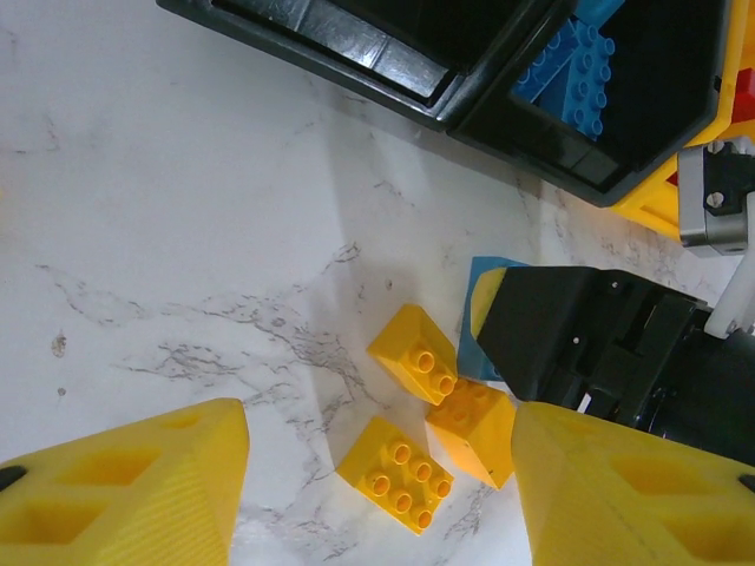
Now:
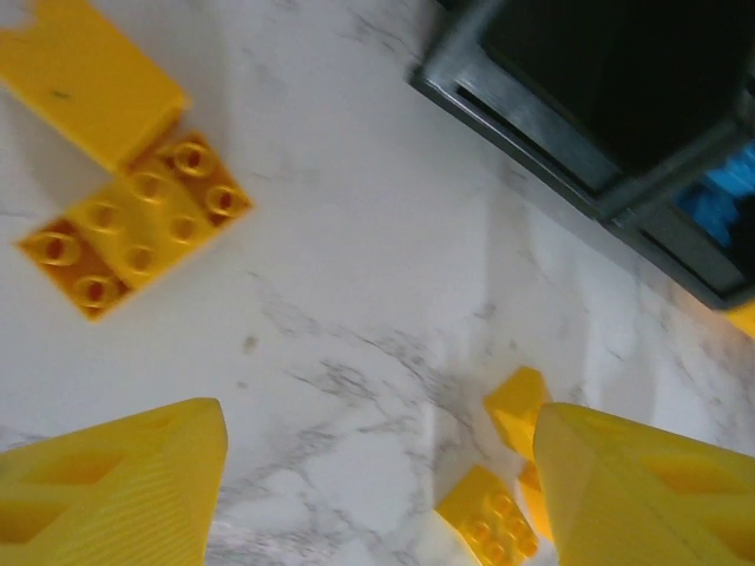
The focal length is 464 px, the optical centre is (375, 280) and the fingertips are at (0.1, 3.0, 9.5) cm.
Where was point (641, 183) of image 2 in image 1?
[473, 80]
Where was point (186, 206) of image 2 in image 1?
out of view
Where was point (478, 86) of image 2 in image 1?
[260, 5]
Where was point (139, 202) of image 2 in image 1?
out of view
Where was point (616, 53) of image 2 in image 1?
out of view
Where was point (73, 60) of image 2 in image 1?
out of view
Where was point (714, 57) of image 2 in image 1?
out of view
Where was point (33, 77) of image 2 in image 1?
out of view
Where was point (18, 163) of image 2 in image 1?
out of view
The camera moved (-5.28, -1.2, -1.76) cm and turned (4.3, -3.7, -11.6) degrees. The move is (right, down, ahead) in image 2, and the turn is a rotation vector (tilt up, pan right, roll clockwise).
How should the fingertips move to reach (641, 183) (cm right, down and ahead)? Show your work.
Match in image 1: (473, 80)
Lens distortion: small
Corrected for the turn = (473, 80) rotated by (-4.3, 3.7, 11.6) degrees = (536, 143)
Shift in x = 536 - 641 = -105 px
Pixels from centre = 536 - 375 = 161 px
Depth = (focal length * move right - pixels from centre * move ahead) / shift = (464 * (-5.28) - 161 * (-1.76)) / (-105) = (-2449.92 - (-283.36)) / (-105) = -2166.56 / (-105) = 20.6 cm
Right of the camera ≈ 11.9 cm
Down from the camera ≈ -4.4 cm
Offset = (right, down, depth) - fingertips = (11.9, -4.4, 20.6) - (0.1, 3.0, 9.5) = (11.8, -7.4, 11.1) cm
Would the fingertips close on that exact spot? no
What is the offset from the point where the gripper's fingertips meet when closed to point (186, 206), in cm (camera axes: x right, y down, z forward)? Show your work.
Match in image 1: out of view, so can't triangulate
Depth by eye ≈ 14.8 cm
Right of the camera = (x - centre x) * depth / focal length = (186 - 375) * 14.8 / 464 = -6.0 cm
Down from the camera = (y - centre y) * depth / focal length = (206 - 280) * 14.8 / 464 = -2.4 cm
Offset = (right, down, depth) - fingertips = (-6.0, -2.4, 14.8) - (0.1, 3.0, 9.5) = (-6.1, -5.4, 5.3) cm
Would the fingertips close on that exact spot? no
